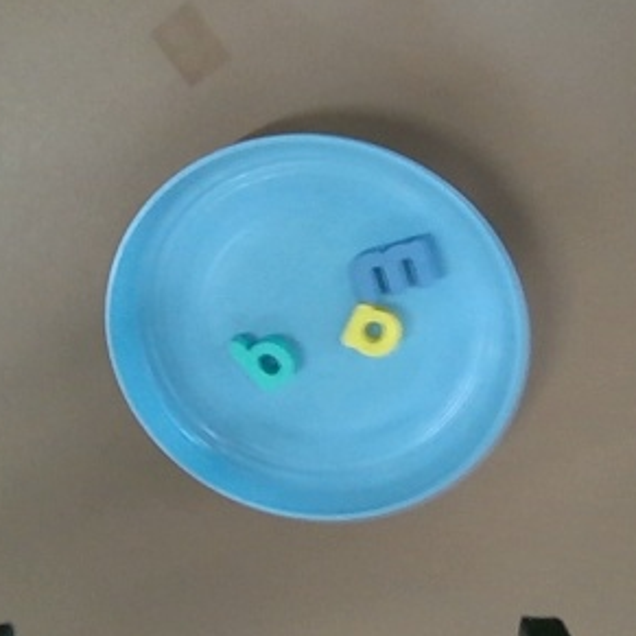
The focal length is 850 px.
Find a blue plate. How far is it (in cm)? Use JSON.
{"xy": [239, 285], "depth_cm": 41.1}
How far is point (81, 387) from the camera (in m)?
0.45
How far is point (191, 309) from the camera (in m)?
0.42
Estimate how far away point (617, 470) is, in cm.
43.0
